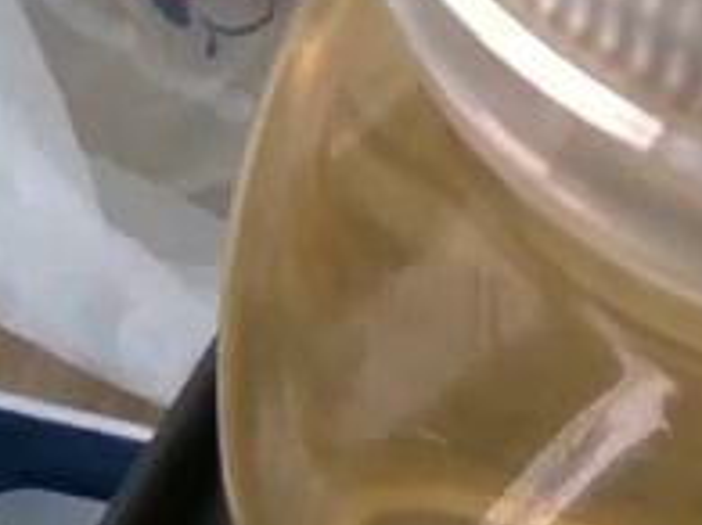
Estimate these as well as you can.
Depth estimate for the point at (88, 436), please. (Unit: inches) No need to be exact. 8 inches
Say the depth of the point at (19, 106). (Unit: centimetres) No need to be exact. 20 centimetres
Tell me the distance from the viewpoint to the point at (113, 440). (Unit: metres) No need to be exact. 0.20 metres
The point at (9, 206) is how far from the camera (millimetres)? 207 millimetres
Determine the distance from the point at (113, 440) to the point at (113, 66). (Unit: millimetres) 130 millimetres
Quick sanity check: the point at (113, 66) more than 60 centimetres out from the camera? nope
